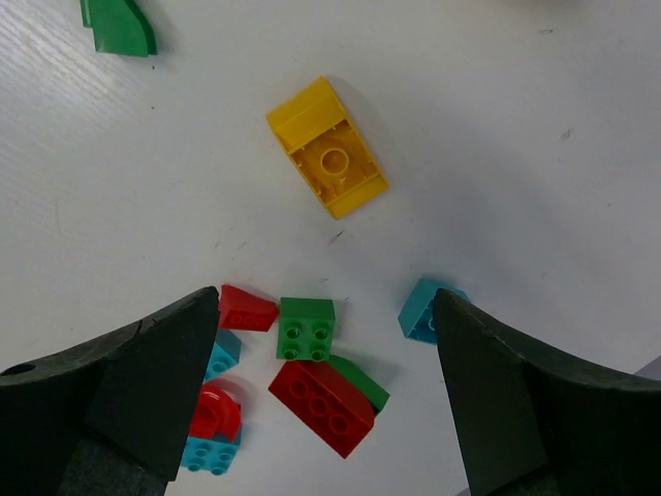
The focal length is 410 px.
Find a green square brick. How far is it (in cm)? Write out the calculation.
Position in the image: (306, 327)
Opposite edges: (305, 359), (307, 298)
Apparent size = √((307 − 305)² + (359 − 298)²) = 61 px
Actual size ≈ 3.6 cm
Distance = focal length × actual size ÷ apparent size = 410 × 3.6 ÷ 61 = 24.2 cm
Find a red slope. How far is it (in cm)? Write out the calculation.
Position in the image: (245, 308)
Opposite edges: (247, 329), (250, 292)
Apparent size = √((250 − 247)² + (329 − 292)²) = 37 px
Actual size ≈ 2.1 cm
Distance = focal length × actual size ÷ apparent size = 410 × 2.1 ÷ 37 = 23.3 cm
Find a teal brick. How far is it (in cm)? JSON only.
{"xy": [422, 310], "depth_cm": 22.8}
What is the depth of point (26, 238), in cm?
20.4
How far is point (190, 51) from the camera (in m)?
0.172
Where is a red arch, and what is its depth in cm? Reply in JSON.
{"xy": [212, 413], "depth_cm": 25.9}
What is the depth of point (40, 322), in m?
0.229
